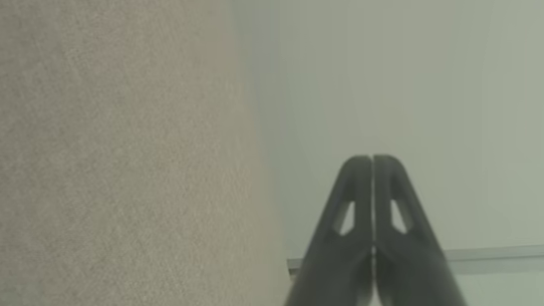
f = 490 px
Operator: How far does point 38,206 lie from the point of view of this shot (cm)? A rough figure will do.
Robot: 21 cm or so.
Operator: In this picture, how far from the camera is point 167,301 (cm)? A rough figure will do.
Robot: Somewhere near 29 cm.
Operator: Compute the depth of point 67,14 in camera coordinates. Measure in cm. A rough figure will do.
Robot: 23 cm.
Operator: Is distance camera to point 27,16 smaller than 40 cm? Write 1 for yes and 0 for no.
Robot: 1
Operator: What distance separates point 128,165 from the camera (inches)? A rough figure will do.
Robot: I'd say 10 in.
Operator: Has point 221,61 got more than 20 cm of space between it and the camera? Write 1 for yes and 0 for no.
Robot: 1
